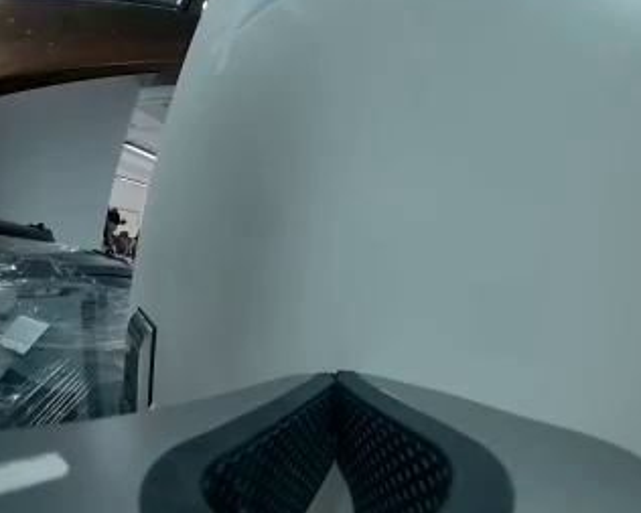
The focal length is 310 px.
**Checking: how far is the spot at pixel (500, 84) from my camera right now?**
From where the picture was taken, the spot at pixel (500, 84) is about 7.7 cm away.

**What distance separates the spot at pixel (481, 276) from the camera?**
The camera depth at the spot at pixel (481, 276) is 7.9 cm.

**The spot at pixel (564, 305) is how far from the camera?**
The spot at pixel (564, 305) appears at a camera distance of 6.2 cm.

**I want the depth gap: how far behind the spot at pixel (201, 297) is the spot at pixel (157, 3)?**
The distance from the camera to the spot at pixel (157, 3) exceeds that to the spot at pixel (201, 297) by 175.9 cm.

